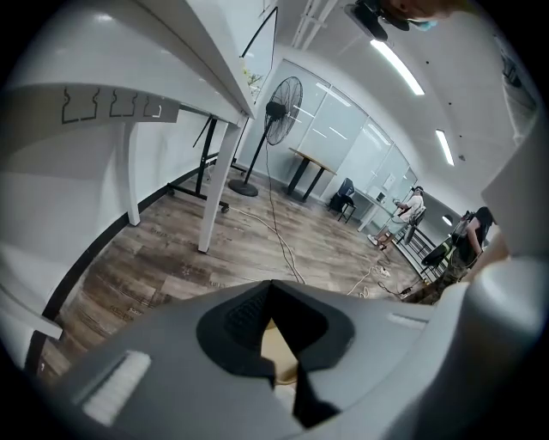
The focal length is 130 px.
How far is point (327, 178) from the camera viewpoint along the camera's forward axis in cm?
292.2

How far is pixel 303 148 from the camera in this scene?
101.05 inches

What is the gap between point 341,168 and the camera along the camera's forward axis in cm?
278.9

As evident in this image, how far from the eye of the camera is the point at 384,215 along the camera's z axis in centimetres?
388.6

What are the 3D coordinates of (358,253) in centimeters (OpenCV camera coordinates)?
(127.9, 56.3, 165.7)

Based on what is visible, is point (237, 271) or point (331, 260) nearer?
point (237, 271)

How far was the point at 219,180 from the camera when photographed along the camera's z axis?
49.3cm

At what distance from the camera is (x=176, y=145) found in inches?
32.94

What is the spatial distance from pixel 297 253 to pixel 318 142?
98.35 inches

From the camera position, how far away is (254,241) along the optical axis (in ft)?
3.25

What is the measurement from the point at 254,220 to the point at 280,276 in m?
0.59

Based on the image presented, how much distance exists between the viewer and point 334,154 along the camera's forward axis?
8.582ft

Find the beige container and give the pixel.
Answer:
(279, 348)

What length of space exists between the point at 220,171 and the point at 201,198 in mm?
793

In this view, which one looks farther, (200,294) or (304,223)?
(304,223)

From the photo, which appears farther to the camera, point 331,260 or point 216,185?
point 331,260

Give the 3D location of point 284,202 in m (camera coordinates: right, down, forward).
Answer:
(0.201, -0.206, 1.965)

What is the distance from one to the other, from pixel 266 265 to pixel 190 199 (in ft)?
2.82
